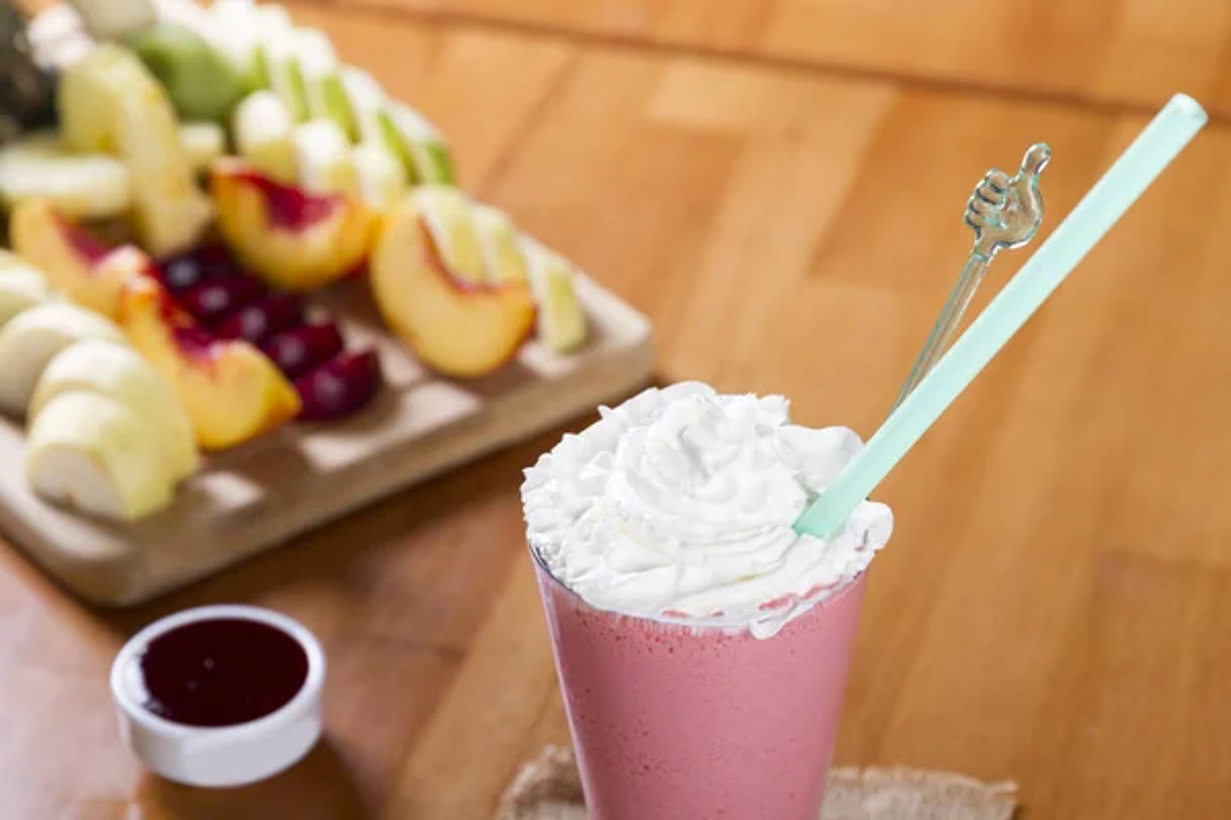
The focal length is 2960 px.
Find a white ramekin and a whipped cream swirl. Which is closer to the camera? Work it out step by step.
White ramekin: at (222, 741), depth ≈ 85.8 cm
Whipped cream swirl: at (698, 511), depth ≈ 73.0 cm
Depths: 73.0 < 85.8
Closer to the camera: whipped cream swirl
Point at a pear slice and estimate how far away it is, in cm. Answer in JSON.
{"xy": [128, 392], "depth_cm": 93.6}
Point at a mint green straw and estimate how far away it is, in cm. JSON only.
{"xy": [1008, 312], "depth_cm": 68.5}
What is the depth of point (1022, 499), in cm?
96.5
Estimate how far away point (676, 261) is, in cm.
110.2
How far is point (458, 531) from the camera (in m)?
0.966
